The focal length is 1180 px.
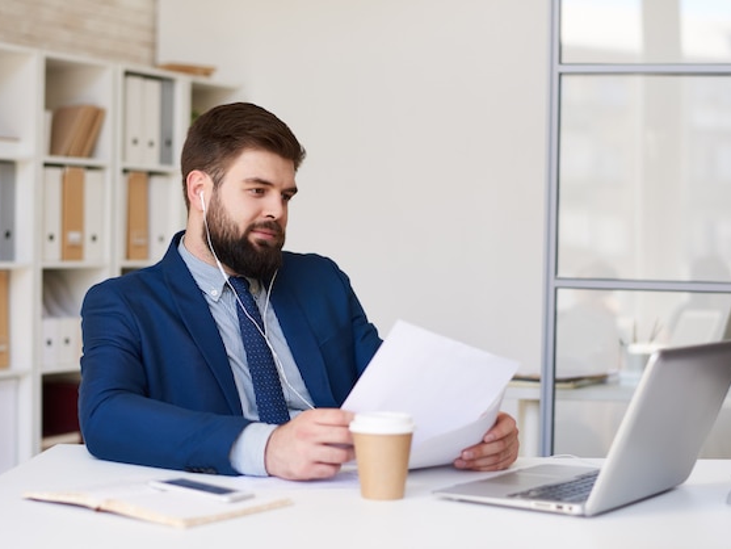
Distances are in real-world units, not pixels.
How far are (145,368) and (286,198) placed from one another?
0.47 meters

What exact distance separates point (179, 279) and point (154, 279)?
0.04 m

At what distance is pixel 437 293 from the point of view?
4.69m

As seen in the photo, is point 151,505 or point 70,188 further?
point 70,188

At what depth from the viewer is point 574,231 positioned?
11.8 feet

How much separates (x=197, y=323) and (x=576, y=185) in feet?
6.17

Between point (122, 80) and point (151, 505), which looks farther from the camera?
point (122, 80)

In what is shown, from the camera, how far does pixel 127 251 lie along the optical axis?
483 centimetres

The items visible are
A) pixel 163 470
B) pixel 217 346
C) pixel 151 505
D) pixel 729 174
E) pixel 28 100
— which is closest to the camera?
pixel 151 505

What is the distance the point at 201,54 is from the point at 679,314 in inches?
108

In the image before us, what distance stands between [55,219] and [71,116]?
43 centimetres

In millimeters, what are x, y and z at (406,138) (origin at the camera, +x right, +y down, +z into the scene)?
(165, -550, 4764)

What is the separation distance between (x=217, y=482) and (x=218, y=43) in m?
3.97

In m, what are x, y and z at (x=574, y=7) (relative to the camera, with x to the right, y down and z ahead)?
(0.65, -0.83, 3.66)

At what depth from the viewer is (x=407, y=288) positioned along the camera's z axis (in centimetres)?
475

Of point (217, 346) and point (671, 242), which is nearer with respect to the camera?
point (217, 346)

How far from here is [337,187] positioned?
16.1ft

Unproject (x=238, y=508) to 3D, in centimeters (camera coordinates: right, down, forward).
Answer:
(-15, 27, 137)

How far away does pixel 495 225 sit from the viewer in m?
4.57

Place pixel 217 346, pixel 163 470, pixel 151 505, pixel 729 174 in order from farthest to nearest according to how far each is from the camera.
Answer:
1. pixel 729 174
2. pixel 217 346
3. pixel 163 470
4. pixel 151 505

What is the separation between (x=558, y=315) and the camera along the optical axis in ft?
11.7

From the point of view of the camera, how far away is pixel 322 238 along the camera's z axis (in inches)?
194

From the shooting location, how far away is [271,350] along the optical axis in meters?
2.15
